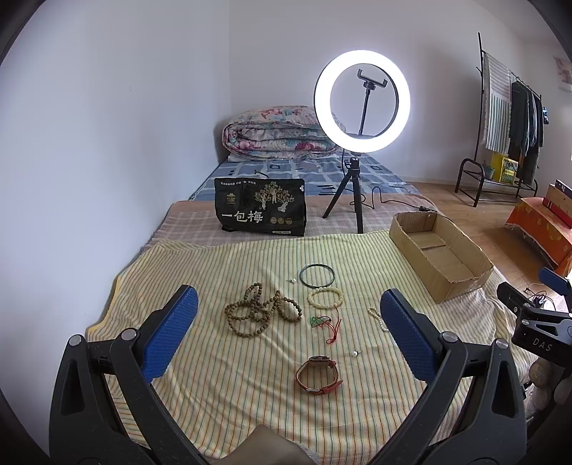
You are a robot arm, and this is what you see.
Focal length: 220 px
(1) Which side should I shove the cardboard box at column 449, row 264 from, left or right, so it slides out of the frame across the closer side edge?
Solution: Left.
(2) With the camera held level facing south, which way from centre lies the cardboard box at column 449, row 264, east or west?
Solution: West.
